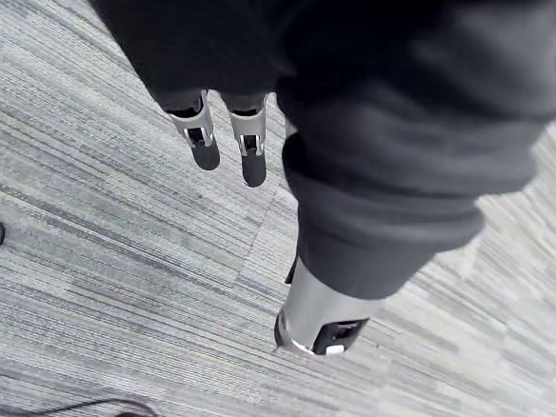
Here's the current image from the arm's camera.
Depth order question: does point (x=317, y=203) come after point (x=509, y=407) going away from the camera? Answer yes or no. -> No
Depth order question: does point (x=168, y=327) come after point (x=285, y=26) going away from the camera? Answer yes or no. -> Yes
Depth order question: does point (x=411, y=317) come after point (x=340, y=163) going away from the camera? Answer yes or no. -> Yes
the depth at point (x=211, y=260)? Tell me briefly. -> Roughly 53.3 centimetres.
